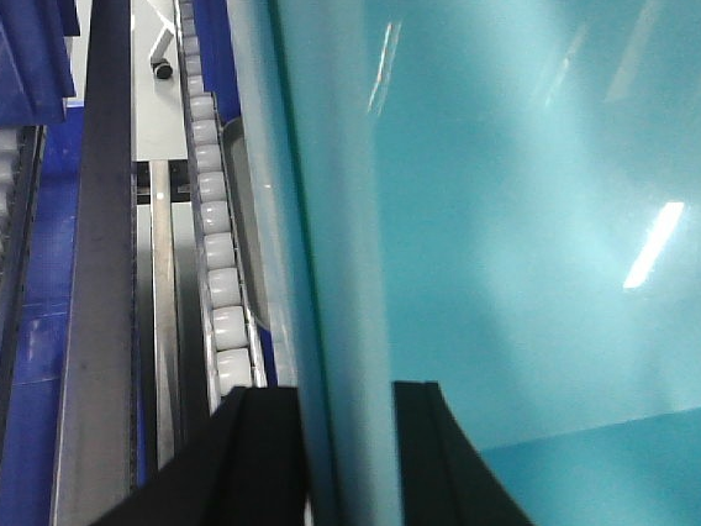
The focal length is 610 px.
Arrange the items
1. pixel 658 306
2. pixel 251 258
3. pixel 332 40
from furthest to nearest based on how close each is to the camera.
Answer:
pixel 251 258 → pixel 658 306 → pixel 332 40

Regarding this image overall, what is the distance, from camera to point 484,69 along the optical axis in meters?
0.23

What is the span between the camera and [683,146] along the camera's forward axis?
226mm

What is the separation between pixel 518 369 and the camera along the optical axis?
0.23 m

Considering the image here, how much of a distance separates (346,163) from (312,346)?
2.6cm

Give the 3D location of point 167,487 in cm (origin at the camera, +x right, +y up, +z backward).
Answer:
(-2.4, -2.9, -7.9)

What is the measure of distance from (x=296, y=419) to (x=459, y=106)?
159 mm

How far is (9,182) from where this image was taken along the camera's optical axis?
486 millimetres

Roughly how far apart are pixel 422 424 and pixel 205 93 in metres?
0.55

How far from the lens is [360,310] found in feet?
0.24

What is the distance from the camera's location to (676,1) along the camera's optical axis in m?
0.21

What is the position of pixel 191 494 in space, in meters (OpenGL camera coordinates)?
(-0.020, -0.029, -0.077)

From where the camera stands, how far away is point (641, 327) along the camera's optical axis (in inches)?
8.94

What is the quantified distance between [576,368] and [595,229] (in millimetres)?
51

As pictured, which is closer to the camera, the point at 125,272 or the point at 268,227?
the point at 268,227

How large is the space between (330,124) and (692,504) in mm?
221

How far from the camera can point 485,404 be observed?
0.779 ft

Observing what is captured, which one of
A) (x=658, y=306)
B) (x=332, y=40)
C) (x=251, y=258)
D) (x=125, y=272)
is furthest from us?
(x=251, y=258)

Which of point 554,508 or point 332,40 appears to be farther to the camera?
point 554,508

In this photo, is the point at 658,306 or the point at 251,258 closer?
the point at 658,306

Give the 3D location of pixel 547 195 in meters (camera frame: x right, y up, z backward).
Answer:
(0.071, 0.025, -0.225)

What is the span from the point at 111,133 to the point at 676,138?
0.42 metres

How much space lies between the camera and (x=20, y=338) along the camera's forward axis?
42.7 cm
